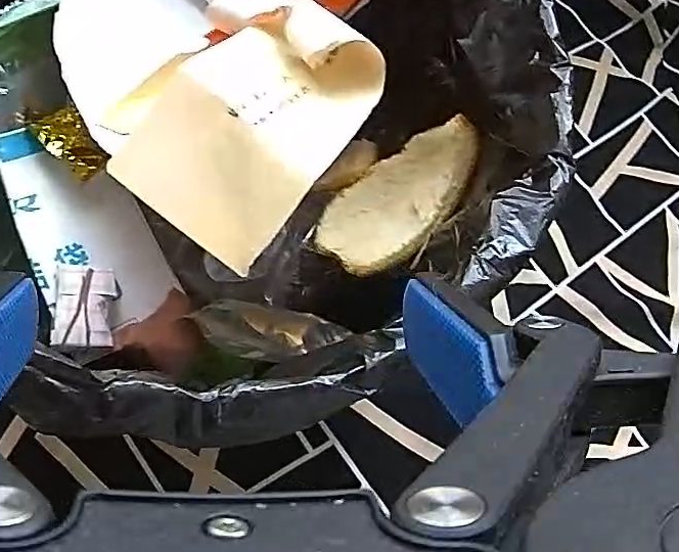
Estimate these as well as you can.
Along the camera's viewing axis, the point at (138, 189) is 24.5 centimetres out.
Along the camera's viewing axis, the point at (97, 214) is 34.3 centimetres out.
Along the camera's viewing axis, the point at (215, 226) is 24.1 centimetres out.
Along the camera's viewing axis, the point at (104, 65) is 32.3 centimetres out.
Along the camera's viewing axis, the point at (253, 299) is 32.2 centimetres out.
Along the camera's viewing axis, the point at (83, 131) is 33.5 centimetres out.
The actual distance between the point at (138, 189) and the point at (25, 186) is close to 11.4 centimetres.
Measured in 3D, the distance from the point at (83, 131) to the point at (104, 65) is 3.3 centimetres.
